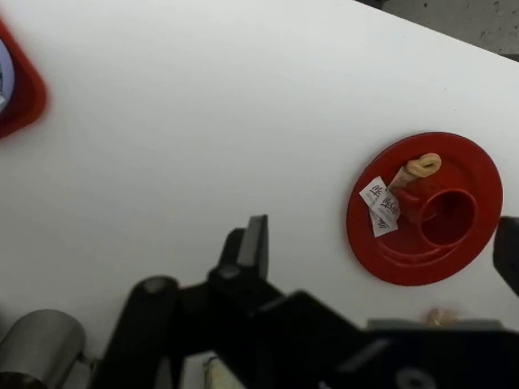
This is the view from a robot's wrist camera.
how wide the glossy red plate is? Tell me briefly. 10.2 inches
In this picture, how far from the camera is the red cup? Answer in a sentence. It's roughly 25.9 inches from the lens.
What's the camera's distance to the glossy red plate? Tell me briefly. Somewhere near 27.0 inches.
